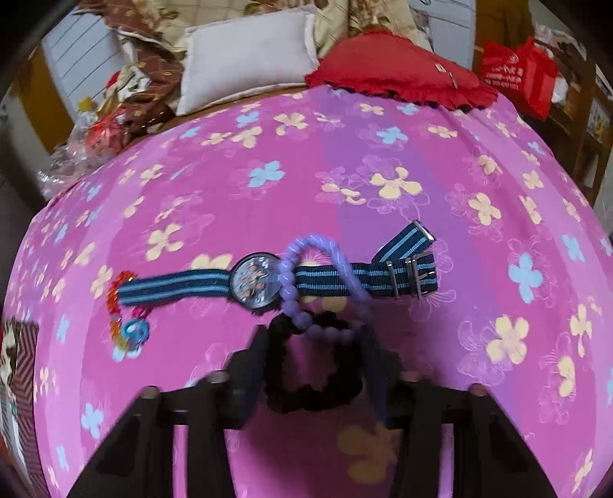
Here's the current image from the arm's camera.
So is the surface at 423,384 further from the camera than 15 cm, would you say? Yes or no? no
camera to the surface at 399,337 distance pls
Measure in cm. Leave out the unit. 12.8
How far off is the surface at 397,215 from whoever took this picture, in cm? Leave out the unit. 17.3
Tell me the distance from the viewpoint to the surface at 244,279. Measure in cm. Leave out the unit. 14.7
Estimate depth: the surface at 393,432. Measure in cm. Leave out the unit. 10.1
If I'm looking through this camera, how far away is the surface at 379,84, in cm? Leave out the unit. 30.7
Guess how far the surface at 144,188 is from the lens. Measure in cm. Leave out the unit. 25.3
